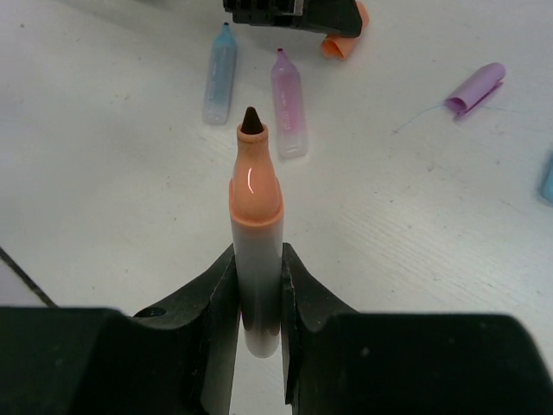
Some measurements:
The distance between the lens and the uncapped orange marker located at x=256, y=199 is 85 mm.
The camera sees the spot at pixel x=76, y=238 at a depth of 331 mm.
The depth of the spot at pixel x=421, y=199 is 259 mm.
The camera's distance to the spot at pixel x=269, y=273 comes out to 107 mm.
Between the spot at pixel x=468, y=194 and the spot at pixel x=104, y=66, the one lying at greater depth is the spot at pixel x=104, y=66.
The camera sees the spot at pixel x=230, y=105 at a depth of 316 mm.
